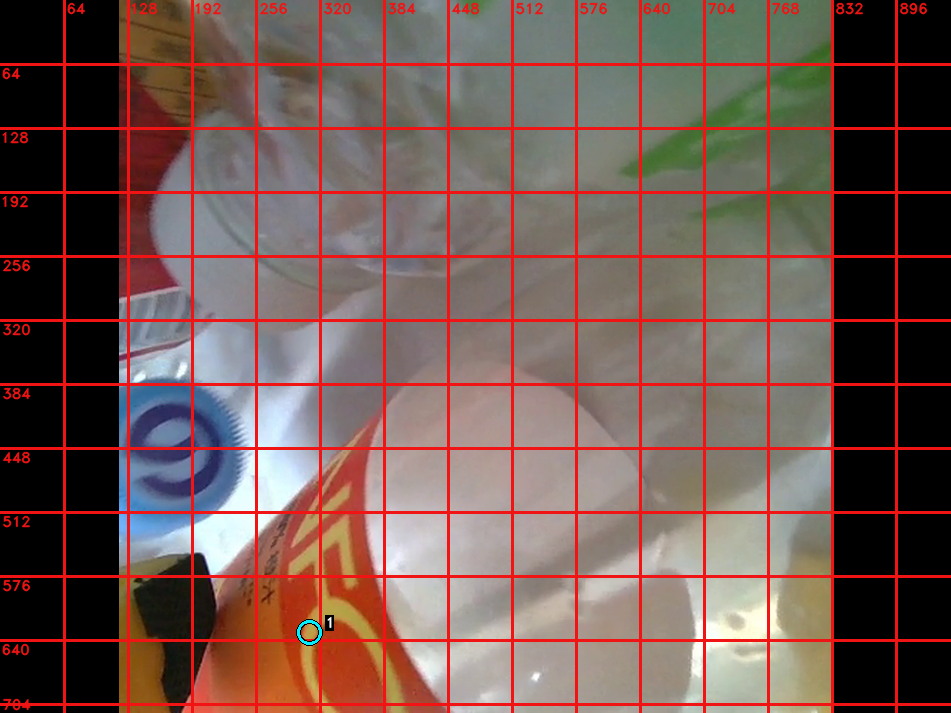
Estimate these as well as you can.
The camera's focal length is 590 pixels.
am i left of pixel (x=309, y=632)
no
